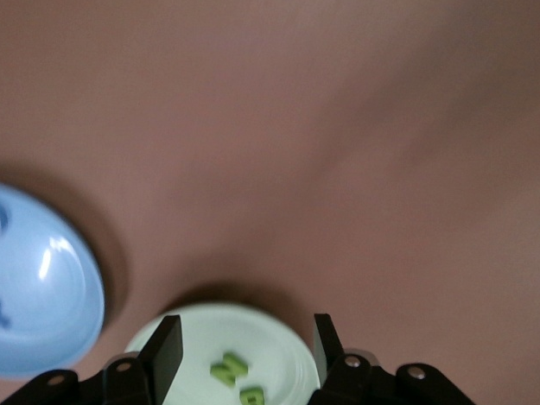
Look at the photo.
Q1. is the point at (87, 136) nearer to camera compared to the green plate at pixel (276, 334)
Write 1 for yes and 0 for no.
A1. 1

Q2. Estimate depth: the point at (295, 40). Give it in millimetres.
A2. 252 millimetres

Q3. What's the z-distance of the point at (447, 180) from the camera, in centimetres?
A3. 28.6 centimetres

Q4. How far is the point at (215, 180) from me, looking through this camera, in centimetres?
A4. 28.7 centimetres

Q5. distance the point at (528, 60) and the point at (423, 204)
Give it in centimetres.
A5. 13.2 centimetres

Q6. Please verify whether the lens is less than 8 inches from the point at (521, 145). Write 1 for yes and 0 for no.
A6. 0

